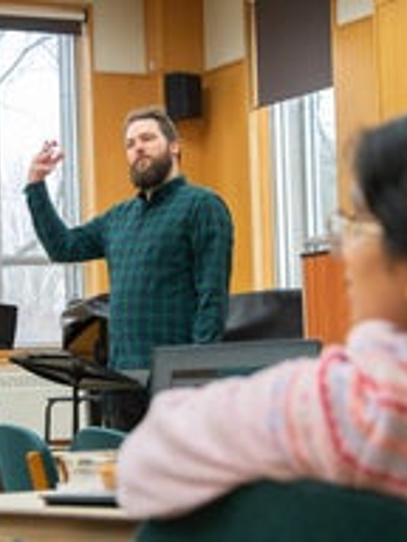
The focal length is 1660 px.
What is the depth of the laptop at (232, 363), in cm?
340.4
